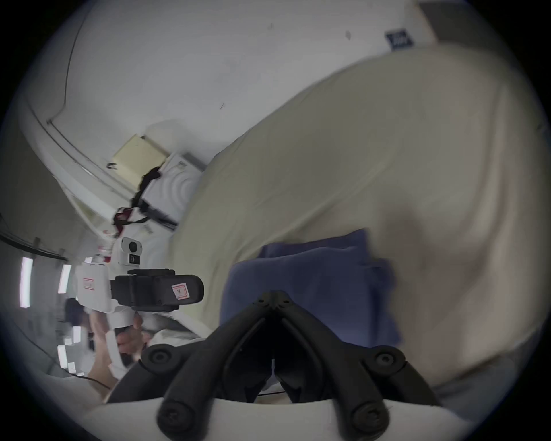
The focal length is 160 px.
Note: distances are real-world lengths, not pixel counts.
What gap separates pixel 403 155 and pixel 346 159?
0.092 metres

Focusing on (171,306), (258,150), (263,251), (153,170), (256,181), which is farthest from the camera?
(153,170)

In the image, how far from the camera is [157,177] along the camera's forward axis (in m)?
1.019

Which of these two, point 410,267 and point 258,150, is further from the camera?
point 258,150

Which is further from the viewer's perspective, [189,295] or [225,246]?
[225,246]

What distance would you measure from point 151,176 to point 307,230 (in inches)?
53.30

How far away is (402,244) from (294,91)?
1087 mm

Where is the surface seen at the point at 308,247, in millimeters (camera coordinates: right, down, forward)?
(43, 36, 211)

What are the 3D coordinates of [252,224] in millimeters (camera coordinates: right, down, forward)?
(-48, 7, 339)

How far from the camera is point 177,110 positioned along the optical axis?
3.233 feet

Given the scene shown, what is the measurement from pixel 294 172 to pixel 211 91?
3.601ft

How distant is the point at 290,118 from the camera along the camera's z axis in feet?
1.642

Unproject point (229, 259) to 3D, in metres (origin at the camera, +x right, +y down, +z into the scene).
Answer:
(-0.103, 0.084, 0.346)

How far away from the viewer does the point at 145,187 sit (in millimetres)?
983

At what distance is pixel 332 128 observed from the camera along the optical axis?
0.294m

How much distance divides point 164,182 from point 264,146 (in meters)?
0.954

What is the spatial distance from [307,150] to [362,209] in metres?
0.203

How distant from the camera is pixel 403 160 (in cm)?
15.8

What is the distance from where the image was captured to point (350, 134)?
9.75 inches

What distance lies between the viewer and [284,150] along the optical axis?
15.60 inches

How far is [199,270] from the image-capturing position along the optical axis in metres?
0.457

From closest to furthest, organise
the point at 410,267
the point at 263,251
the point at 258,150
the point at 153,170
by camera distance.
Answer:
the point at 410,267, the point at 263,251, the point at 258,150, the point at 153,170

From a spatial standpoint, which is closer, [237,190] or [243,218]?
[243,218]
